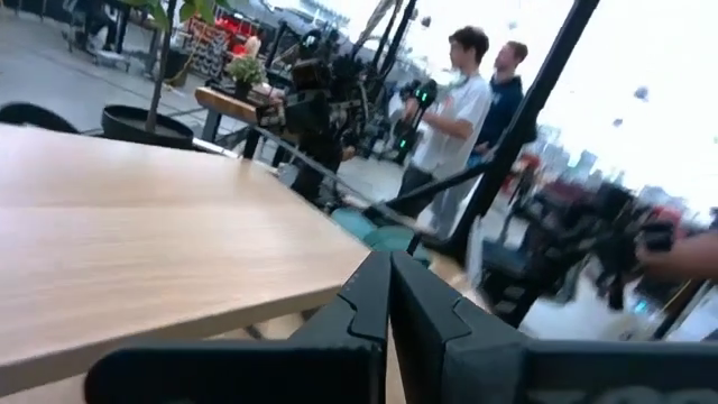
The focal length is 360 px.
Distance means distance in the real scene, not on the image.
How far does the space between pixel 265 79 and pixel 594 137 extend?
2.888 meters

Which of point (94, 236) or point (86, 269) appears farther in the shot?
point (94, 236)

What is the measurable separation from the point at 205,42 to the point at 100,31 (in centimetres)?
139.2

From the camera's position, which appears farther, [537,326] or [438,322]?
[537,326]

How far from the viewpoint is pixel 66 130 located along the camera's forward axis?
1.826ft

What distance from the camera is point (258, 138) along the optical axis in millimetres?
374

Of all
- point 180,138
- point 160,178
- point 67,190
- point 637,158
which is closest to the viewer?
point 67,190

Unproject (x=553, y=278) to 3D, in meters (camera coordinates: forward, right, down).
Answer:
(0.861, 0.458, 0.175)

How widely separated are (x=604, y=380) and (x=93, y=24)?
6.136 meters

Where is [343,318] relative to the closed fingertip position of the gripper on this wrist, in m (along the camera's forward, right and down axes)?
(-0.046, -0.013, 0.001)

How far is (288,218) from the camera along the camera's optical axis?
26.8 centimetres

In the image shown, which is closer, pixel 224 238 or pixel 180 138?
pixel 224 238

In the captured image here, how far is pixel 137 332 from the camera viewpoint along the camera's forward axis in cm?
12.7

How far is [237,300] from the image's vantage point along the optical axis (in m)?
0.162

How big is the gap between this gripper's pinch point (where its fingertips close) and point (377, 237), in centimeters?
52.3

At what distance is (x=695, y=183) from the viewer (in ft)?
9.935

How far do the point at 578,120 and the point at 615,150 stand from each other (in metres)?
0.411

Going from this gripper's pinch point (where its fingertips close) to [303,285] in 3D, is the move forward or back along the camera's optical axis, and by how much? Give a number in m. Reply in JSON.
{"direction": "forward", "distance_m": 0.082}

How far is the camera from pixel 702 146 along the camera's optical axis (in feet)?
9.711

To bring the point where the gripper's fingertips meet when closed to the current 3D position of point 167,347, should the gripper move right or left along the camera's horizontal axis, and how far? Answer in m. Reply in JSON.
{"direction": "left", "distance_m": 0.028}

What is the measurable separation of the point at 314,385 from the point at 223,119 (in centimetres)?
202.5

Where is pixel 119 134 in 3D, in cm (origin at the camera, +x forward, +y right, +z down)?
(47.7, -32.0, -9.4)

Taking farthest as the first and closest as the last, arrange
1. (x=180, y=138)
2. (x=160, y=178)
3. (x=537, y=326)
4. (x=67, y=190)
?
(x=537, y=326)
(x=180, y=138)
(x=160, y=178)
(x=67, y=190)

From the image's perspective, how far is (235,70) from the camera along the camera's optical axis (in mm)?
1923

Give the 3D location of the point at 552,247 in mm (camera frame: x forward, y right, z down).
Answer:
(848, 448, 99)

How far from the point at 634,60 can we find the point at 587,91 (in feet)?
1.289

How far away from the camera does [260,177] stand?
0.328 m
